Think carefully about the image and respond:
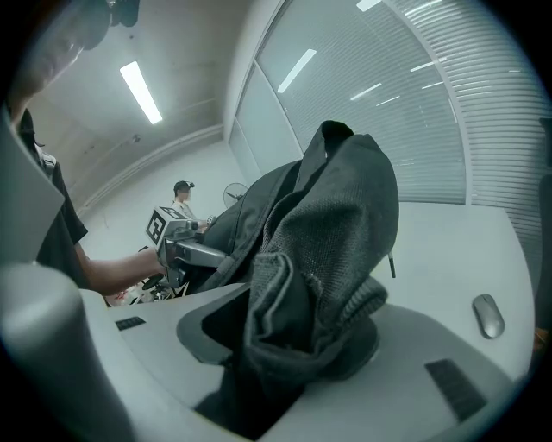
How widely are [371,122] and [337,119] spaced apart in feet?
0.750

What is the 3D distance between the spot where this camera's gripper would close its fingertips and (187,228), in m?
0.243

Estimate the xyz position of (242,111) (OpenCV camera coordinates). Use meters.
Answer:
(-0.503, -1.607, 1.587)

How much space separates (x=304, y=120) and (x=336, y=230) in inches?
45.56

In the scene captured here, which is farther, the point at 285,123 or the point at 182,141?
the point at 182,141

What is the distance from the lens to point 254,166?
219.9 cm

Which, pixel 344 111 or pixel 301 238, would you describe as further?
pixel 344 111

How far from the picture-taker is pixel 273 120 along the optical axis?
1.182 m

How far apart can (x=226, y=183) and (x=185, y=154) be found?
1.296 metres

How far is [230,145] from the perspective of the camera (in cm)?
276.7

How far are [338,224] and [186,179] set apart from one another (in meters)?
3.547

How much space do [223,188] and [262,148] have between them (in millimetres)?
1722

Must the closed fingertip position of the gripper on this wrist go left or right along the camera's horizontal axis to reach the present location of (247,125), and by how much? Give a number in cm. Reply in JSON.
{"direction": "left", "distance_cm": 41.7}

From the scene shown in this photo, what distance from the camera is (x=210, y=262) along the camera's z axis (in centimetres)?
18.7

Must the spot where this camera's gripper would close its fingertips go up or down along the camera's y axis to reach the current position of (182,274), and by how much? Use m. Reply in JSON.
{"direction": "down", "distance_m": 0.056}

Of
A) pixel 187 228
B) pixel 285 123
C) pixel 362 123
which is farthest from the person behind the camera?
pixel 285 123

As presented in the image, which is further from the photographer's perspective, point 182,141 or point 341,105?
point 182,141

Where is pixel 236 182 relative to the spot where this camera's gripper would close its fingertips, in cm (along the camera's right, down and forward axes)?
(-96.8, -96.2, 295.1)

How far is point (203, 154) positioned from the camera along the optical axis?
9.027 ft

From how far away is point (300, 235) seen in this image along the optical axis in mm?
94

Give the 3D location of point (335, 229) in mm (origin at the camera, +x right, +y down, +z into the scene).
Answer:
(44, 7, 92)

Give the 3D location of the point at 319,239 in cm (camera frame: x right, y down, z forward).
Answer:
(3.2, 1.5, 9.3)

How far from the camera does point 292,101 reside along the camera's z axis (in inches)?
34.03

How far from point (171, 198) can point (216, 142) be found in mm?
1775

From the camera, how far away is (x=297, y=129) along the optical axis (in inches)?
39.47

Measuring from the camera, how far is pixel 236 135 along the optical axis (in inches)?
85.42

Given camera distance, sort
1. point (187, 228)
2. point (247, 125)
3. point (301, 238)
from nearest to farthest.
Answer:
point (301, 238) → point (187, 228) → point (247, 125)
